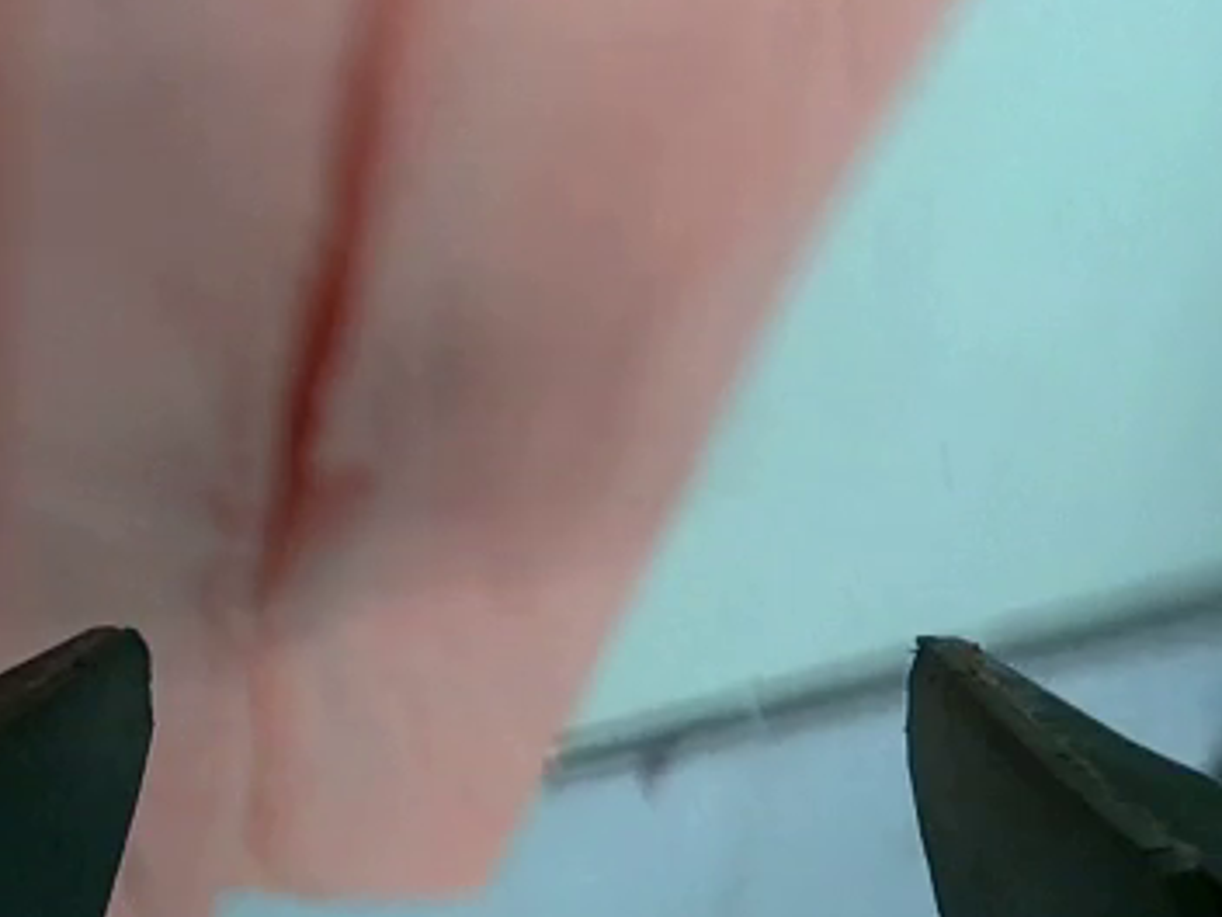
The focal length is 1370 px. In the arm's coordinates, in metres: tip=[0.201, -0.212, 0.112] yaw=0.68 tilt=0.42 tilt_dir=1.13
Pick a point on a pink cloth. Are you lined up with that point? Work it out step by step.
Pink cloth: pixel (192, 151)
Where the gripper would land: (309, 240)
Error right in the picture ≈ -0.016 m
Error up in the picture ≈ 0.019 m
Picture right, in the arm's axes = (cos(yaw), sin(yaw)) = (cos(0.68), sin(0.68)) = (0.778, 0.629)
Picture up, in the arm's axes = (-sin(yaw), cos(yaw)) = (-0.629, 0.778)
Move = error right × picture right + error up × picture up = -0.016 × (0.778, 0.629) + 0.019 × (-0.629, 0.778) = (-0.024, 0.005) m
Target = tip + move = (0.201, -0.212) + (-0.024, 0.005) = (0.177, -0.207) m
Length of the move = √((-0.024)² + 0.005²) = 0.025 m
Lined up (within 0.02 m)? 0.025 ≥ 0.02, so no
